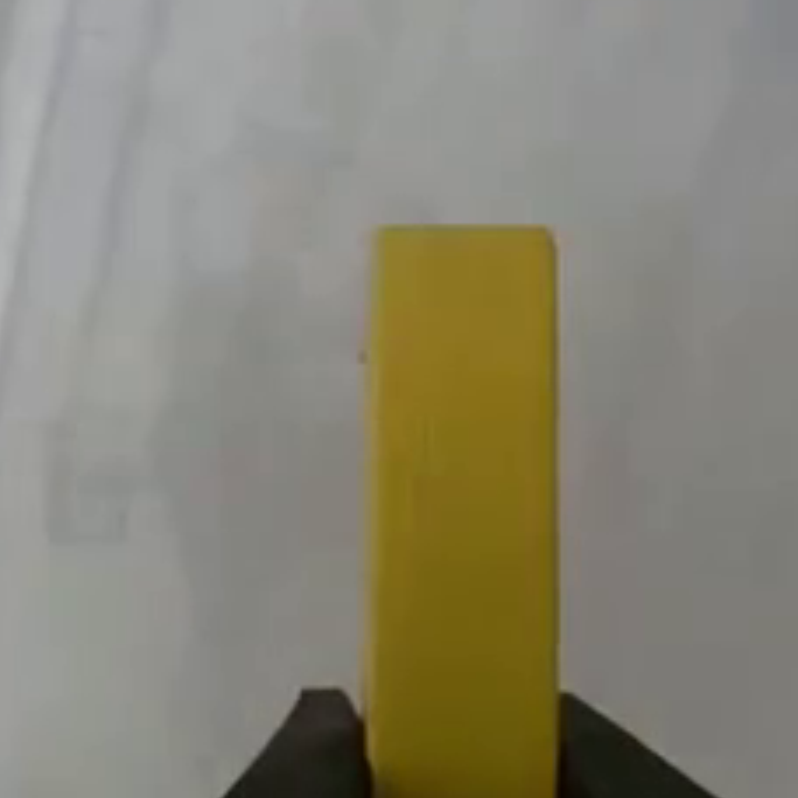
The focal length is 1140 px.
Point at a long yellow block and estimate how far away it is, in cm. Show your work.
Position in the image: (460, 663)
Opposite edges: (365, 701), (554, 701)
Size in the image = 554 - 365 = 189 px
Actual size ≈ 1.5 cm
Depth = focal length * actual size / size in the image = 1140 * 1.5 / 189 = 9.0 cm
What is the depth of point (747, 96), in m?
0.245
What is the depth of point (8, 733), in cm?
26.2
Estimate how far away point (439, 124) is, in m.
0.242
